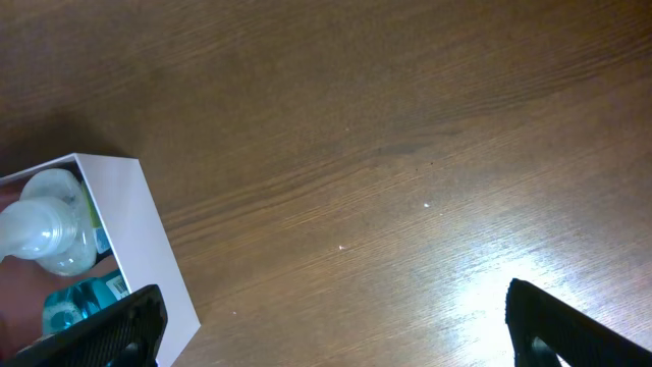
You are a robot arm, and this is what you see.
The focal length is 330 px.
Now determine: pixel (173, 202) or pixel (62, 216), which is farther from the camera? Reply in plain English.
That's pixel (173, 202).
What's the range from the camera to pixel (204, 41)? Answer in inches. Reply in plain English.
That's 13.6 inches.
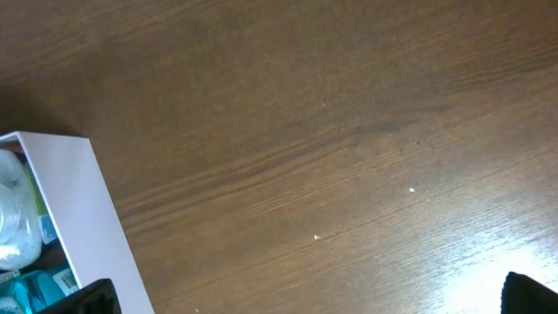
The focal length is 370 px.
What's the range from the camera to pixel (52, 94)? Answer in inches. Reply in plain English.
That's 14.0 inches.
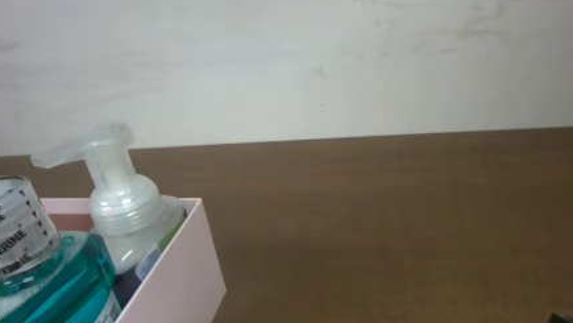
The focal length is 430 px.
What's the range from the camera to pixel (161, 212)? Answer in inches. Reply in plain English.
That's 11.0 inches.
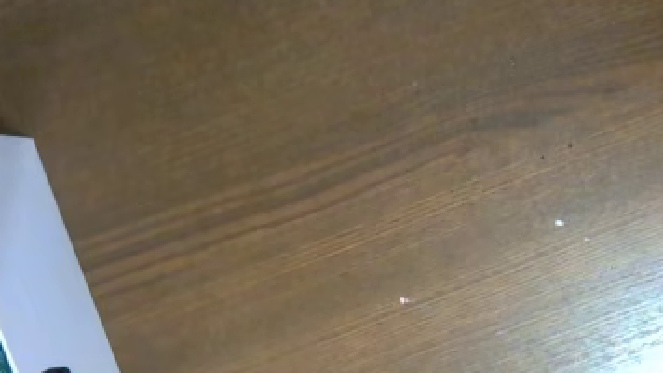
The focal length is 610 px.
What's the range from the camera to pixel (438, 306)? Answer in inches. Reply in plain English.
That's 13.9 inches.
